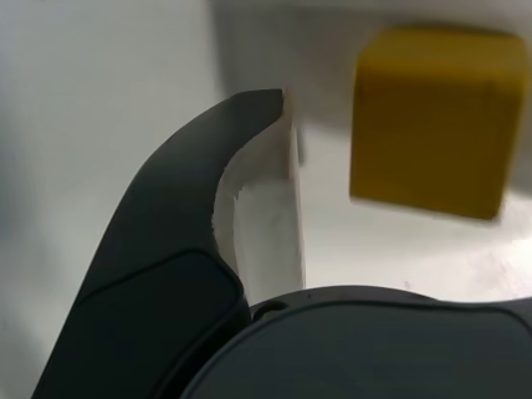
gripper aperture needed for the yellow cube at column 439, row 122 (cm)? Something like 4.0cm.
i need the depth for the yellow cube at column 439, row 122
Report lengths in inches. Somewhere near 4.6in.
